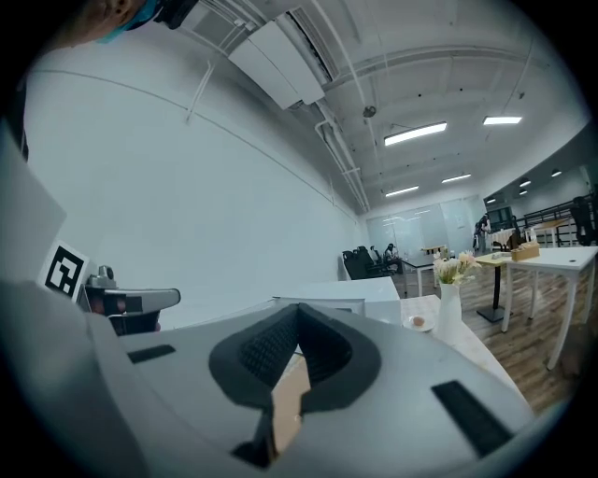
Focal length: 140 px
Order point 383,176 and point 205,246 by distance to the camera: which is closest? Point 205,246
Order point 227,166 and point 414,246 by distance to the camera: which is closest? Point 227,166
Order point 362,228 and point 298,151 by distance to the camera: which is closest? Point 298,151
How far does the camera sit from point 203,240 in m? 0.63 m
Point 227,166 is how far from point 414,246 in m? 5.92 m
